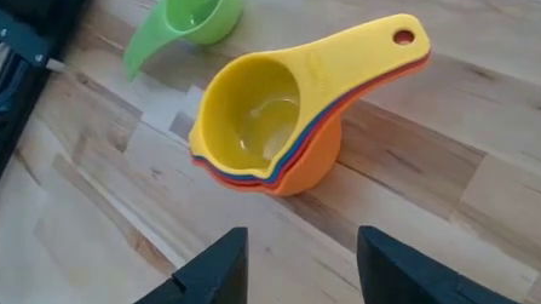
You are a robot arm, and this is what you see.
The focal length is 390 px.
[request] To avoid crossing, the arm entering from the image's right edge should take which object, the green cup seen at <196, 12> or the yellow cup seen at <280, 95>?
(1) the green cup (2) the yellow cup
[reply] 2
[request] If the yellow cup seen at <280, 95> were mistakenly moved to exactly where the handle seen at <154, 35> is, would it shift to the left or right?
(1) right (2) left
[reply] 2
[request] If you swept your eyes up from the bottom edge of the picture, which of the handle or the yellow cup seen at <280, 95> would you come to first?
(1) the handle (2) the yellow cup
[reply] 2
[request] Suppose I mirror this picture across its vertical axis. Would the handle then appear on the left or right?
(1) left (2) right
[reply] 2
